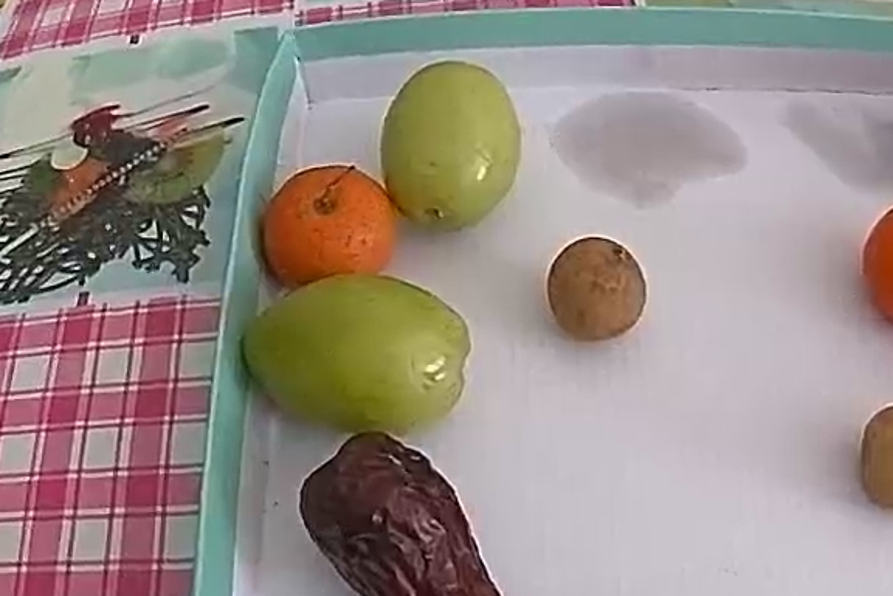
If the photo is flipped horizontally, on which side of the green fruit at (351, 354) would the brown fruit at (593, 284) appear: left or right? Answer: Left.
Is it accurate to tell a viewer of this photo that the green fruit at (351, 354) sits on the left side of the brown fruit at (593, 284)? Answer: Yes.
